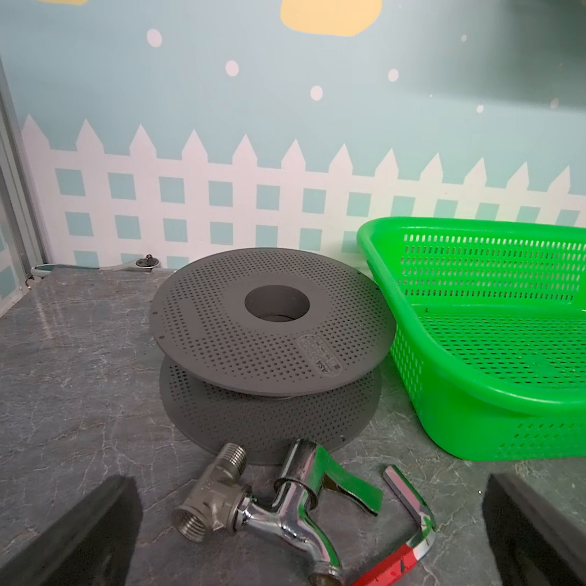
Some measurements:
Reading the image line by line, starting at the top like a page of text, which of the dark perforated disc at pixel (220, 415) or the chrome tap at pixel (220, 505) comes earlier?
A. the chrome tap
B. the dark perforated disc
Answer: B.
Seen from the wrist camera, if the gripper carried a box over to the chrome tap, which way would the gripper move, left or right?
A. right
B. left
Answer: B.
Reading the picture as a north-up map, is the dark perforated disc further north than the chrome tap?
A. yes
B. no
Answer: A.
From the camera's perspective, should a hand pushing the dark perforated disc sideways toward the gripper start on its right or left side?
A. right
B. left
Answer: B.
